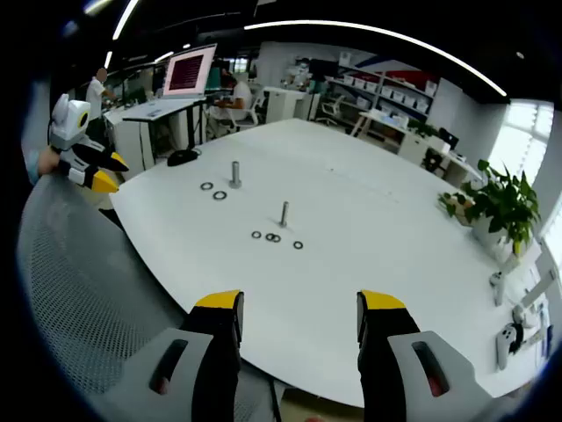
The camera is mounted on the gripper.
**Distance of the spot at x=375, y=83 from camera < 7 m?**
yes

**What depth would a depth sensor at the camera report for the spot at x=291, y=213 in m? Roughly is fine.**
0.4 m

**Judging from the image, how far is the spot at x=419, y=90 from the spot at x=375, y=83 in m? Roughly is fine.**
1.4 m

